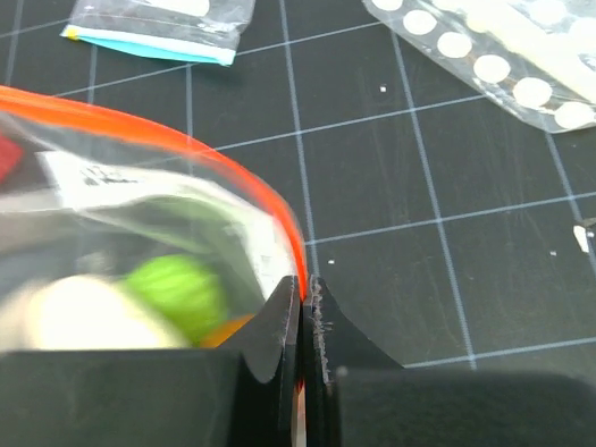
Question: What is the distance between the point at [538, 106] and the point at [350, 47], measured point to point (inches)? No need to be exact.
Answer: ~7 in

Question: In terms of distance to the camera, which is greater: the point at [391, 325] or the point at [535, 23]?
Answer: the point at [535, 23]

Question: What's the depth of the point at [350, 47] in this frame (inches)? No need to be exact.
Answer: ~17 in

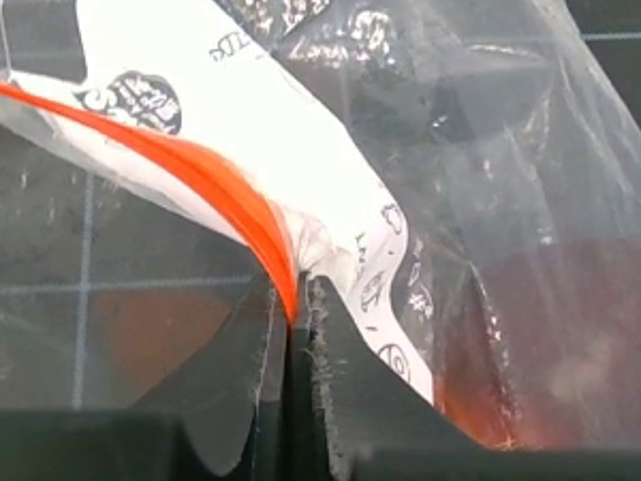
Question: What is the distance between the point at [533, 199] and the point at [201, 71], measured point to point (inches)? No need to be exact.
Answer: ~7 in

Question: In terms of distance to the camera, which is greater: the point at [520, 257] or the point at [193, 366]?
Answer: the point at [520, 257]

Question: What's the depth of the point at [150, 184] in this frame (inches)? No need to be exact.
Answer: ~6 in

